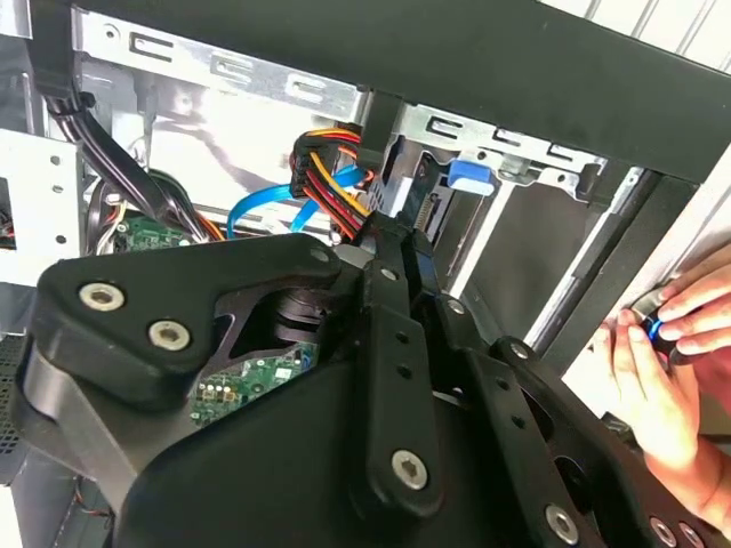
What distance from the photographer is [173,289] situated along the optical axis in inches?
3.17

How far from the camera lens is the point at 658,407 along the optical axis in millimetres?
463

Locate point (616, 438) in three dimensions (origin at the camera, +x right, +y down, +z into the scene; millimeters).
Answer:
(57, 38, 102)

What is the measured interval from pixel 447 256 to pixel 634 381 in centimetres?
36.8

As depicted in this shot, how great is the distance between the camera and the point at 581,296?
19.5 centimetres

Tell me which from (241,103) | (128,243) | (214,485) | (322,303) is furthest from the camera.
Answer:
(128,243)

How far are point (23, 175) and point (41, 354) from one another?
11.0 centimetres

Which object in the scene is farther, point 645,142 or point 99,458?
point 645,142

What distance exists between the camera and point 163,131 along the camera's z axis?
0.302m

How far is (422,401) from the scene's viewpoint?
7.9 centimetres

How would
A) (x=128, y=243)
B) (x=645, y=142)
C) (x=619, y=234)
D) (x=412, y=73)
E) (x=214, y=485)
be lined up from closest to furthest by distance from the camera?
1. (x=214, y=485)
2. (x=412, y=73)
3. (x=645, y=142)
4. (x=619, y=234)
5. (x=128, y=243)

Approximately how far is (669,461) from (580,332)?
1.532ft

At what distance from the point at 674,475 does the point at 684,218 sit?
1.192ft

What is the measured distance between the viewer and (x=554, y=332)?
207 mm

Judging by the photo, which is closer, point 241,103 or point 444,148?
point 444,148

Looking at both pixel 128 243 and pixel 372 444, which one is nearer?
pixel 372 444

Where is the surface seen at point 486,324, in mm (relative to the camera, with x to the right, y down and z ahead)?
(77, 34, 286)

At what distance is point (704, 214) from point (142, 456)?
0.482 metres

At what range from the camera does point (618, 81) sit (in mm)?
145

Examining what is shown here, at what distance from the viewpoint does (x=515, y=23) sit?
0.132 metres

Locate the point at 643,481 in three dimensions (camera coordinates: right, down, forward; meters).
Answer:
(0.057, 0.043, 0.091)

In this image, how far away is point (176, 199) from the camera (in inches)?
9.88

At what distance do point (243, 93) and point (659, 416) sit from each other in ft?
1.722
